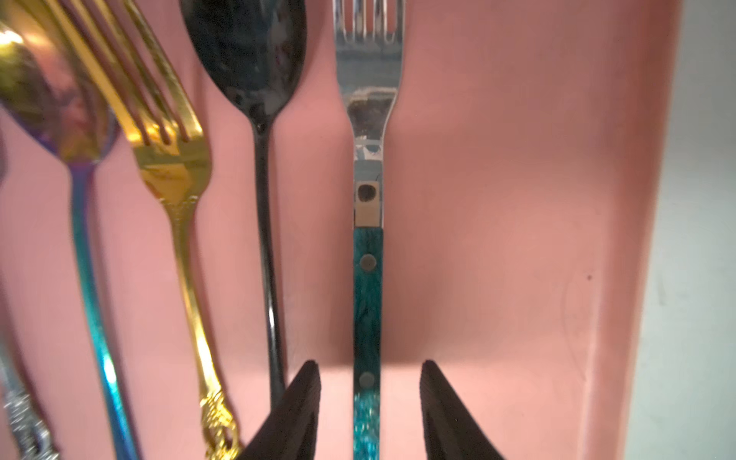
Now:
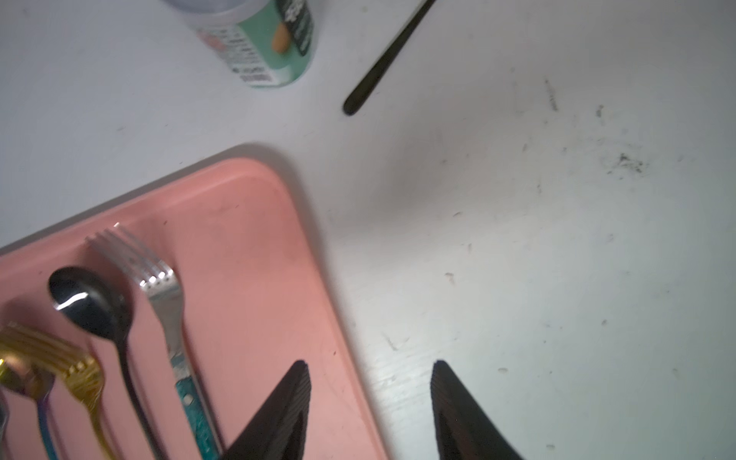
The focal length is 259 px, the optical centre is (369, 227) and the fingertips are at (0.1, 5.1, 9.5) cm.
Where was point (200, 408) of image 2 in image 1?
[378, 283]
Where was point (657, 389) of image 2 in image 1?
out of view
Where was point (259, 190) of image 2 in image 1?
out of view
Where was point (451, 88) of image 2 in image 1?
out of view
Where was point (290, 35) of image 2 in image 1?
out of view
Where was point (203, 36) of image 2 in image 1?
out of view
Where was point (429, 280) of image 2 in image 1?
out of view
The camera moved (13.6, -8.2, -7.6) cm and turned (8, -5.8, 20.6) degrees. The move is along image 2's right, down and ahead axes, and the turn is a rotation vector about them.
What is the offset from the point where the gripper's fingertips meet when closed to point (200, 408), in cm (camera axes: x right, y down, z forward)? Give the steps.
In image 1: (378, 283)
Lens distortion: small
Without the rotation = (378, 283) rotated by (-8, 5.8, -20.6) degrees = (432, 310)
Shift in x = 432 - 200 = 232 px
Pixels from centre = 432 - 369 = 63 px
Depth = (focal length * move right - pixels from centre * move ahead) / shift = (259 * 13.6 - 63 * (-7.6)) / 232 = (3522.4 - (-478.8)) / 232 = 4001.2 / 232 = 17.2 cm
Right of the camera ~ -11.3 cm
Down from the camera ~ 11.2 cm
Offset = (right, down, depth) - fingertips = (-11.3, 11.2, 17.2) - (0.1, 5.1, 9.5) = (-11.4, 6.1, 7.7) cm
Between the fingers? no
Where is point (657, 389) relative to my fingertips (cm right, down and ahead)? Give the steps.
In image 1: out of view, so can't triangulate
Depth ~ 17.4 cm
Right of the camera ~ 19.5 cm
Down from the camera ~ 10.2 cm
Offset = (right, down, depth) - fingertips = (19.5, 10.2, 17.4) - (0.1, 5.1, 9.5) = (19.4, 5.1, 7.9) cm
Between the fingers? no
